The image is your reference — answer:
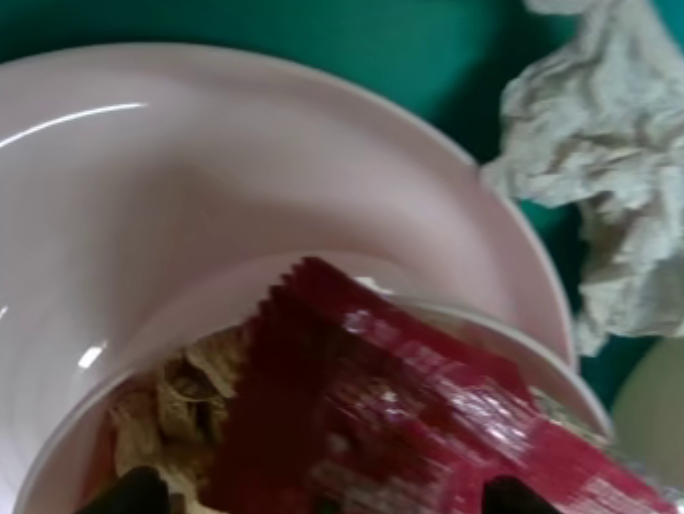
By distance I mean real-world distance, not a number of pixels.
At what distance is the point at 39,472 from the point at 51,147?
0.197 feet

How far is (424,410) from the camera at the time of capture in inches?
3.82

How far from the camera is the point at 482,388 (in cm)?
10.0

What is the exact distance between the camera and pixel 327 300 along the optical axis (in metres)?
0.093

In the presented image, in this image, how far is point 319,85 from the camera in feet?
0.386

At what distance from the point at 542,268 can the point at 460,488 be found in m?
0.053

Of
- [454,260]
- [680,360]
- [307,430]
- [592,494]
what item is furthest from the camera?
[680,360]

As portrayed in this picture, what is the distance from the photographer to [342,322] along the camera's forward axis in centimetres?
9.3

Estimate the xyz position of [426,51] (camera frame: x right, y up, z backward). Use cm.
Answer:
(1.8, 4.3, -13.9)

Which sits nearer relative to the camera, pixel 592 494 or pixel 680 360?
pixel 592 494

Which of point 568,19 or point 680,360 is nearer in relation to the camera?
point 568,19

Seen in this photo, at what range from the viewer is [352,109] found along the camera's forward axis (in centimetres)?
12.2

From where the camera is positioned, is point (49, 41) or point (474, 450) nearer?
point (474, 450)

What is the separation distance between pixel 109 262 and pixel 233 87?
4.8cm

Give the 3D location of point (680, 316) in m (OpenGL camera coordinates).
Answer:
(0.074, -0.013, -0.143)

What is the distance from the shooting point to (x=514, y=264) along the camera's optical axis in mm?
139

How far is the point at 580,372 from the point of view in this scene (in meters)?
0.179

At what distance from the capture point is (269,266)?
141 millimetres

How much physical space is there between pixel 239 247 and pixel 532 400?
6.8 cm

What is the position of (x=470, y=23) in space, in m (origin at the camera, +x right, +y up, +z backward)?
(0.027, 0.049, -0.138)

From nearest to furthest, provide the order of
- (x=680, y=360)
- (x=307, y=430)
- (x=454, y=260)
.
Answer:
(x=307, y=430) → (x=454, y=260) → (x=680, y=360)

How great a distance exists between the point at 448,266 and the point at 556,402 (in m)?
0.041

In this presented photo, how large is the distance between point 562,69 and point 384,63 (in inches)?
1.46
